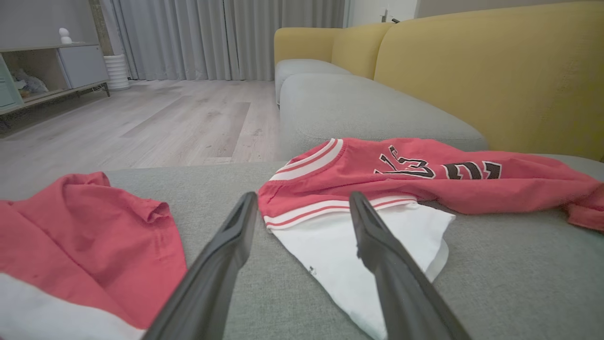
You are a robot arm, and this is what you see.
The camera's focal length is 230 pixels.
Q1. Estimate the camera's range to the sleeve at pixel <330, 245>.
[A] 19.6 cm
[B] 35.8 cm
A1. [A]

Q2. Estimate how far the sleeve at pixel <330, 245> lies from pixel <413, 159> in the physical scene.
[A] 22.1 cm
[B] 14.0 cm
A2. [A]

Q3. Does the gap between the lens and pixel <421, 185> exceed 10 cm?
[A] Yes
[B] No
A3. [A]

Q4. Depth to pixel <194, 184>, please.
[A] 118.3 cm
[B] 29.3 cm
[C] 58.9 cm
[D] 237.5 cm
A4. [B]

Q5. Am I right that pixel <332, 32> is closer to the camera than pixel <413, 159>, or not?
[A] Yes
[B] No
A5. [B]

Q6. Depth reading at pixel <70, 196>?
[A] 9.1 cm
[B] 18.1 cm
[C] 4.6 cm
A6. [B]

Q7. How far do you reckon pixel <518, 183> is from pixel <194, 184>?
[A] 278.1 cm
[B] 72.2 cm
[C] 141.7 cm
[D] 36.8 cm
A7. [D]

